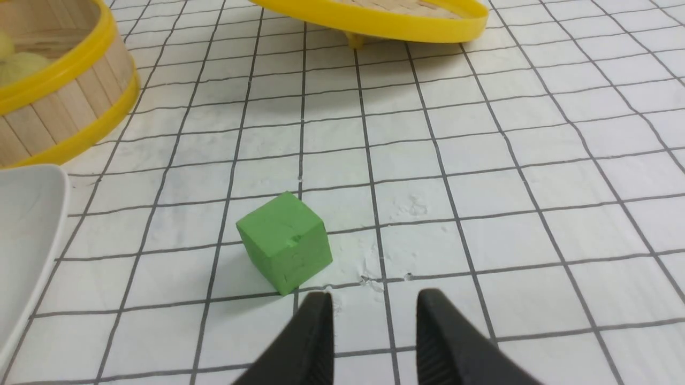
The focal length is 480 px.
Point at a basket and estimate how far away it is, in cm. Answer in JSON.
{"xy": [58, 113], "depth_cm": 34.4}
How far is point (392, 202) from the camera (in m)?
0.29
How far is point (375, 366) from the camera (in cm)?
21.7
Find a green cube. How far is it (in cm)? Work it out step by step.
Location: (284, 242)
Opposite edges: (261, 206), (312, 276)
Apparent span = √((312 - 261)² + (276 - 206)²) = 87 px
Actual span ≈ 4.5 cm
Distance = focal length · actual span / apparent span = 480 · 4.5 / 87 = 24.8 cm
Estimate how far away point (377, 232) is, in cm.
27.6
